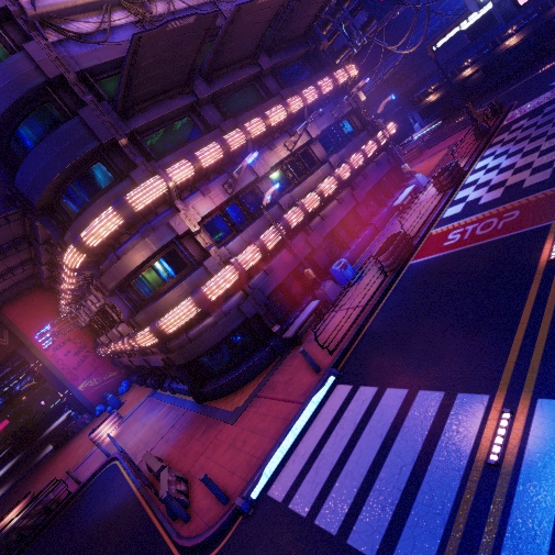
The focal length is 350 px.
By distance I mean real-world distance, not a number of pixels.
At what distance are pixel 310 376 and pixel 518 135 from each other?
18823mm

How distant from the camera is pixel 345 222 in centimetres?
2132

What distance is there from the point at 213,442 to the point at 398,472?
805cm

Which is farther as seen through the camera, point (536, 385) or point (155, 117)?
point (155, 117)

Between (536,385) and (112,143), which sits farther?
(112,143)

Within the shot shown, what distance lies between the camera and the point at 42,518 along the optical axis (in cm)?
1886

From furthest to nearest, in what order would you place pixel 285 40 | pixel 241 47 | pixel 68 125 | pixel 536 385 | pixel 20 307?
pixel 20 307 → pixel 285 40 → pixel 241 47 → pixel 68 125 → pixel 536 385

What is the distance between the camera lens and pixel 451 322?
1045 centimetres

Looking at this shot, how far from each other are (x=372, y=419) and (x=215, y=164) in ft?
40.8

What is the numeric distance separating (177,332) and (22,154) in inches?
397

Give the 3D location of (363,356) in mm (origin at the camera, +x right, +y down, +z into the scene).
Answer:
(2879, 2632, 12035)

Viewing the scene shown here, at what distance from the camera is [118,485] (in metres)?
16.7

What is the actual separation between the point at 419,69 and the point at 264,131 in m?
38.4

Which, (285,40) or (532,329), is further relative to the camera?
(285,40)

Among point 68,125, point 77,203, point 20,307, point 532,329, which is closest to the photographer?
point 532,329

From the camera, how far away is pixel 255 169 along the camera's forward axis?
17.5 metres

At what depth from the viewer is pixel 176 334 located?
53.0 ft

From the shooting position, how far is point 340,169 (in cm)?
1981

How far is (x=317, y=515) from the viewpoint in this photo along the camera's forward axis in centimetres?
807

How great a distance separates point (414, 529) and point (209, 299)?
1016cm

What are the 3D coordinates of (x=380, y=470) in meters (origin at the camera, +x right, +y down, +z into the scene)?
(2.25, 4.20, 7.92)

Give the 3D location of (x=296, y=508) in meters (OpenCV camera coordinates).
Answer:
(0.44, 5.45, 8.63)

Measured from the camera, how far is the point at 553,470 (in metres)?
5.80
